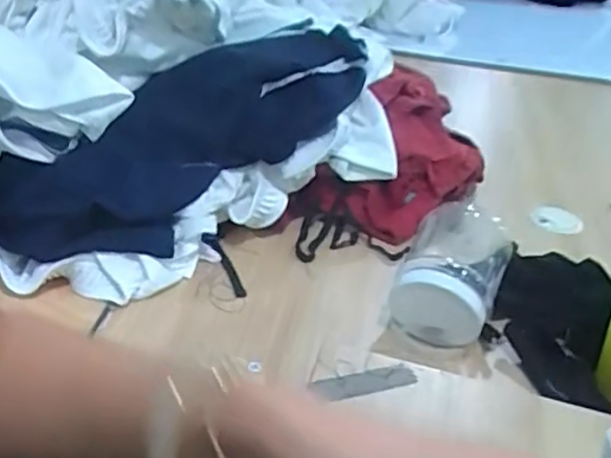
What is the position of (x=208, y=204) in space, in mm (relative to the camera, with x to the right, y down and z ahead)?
(-107, -28, 734)

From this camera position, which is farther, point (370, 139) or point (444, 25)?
point (444, 25)

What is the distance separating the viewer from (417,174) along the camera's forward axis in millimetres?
855

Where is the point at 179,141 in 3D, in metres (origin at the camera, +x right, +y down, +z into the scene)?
(-0.143, -0.099, 0.747)

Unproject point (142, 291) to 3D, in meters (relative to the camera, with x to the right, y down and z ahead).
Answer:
(-0.170, 0.065, 0.686)

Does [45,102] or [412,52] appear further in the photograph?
[412,52]

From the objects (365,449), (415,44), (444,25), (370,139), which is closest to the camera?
(365,449)

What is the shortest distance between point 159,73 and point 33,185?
0.194 meters

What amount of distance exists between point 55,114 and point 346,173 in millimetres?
354

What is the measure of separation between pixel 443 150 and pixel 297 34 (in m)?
0.243

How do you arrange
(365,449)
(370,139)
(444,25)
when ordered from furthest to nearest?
(444,25) > (370,139) > (365,449)

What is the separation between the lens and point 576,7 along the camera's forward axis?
6.004 feet

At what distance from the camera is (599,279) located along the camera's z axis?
71.9 centimetres

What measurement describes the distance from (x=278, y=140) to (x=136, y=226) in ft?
0.667

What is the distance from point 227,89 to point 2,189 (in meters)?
0.269

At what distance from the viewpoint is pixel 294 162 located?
2.569 ft

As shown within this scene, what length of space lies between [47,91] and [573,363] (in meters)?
0.581

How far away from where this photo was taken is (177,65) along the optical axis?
761mm

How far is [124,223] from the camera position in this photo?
65.7 cm

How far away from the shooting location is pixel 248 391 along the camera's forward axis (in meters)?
0.285

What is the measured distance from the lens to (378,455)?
0.267 metres

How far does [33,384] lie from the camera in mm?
324
